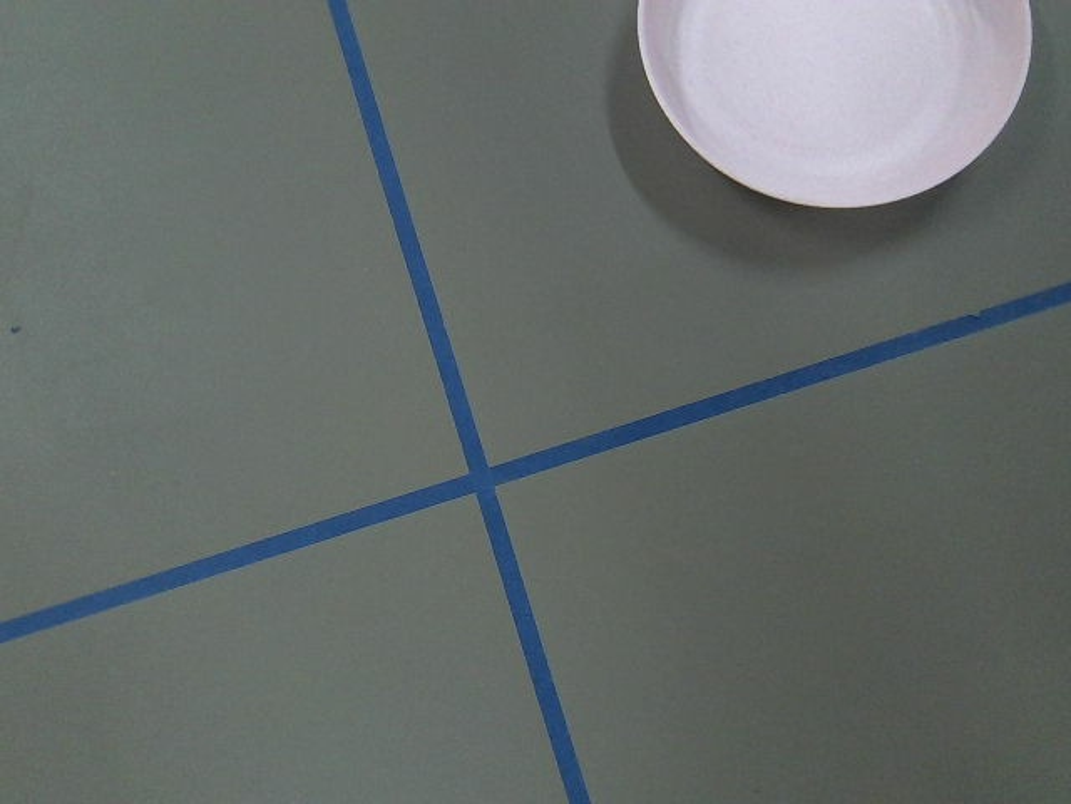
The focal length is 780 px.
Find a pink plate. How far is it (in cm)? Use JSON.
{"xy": [820, 101], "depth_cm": 41.7}
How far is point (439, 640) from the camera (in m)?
0.397
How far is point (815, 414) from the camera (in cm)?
40.2
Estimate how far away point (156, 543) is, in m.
0.407
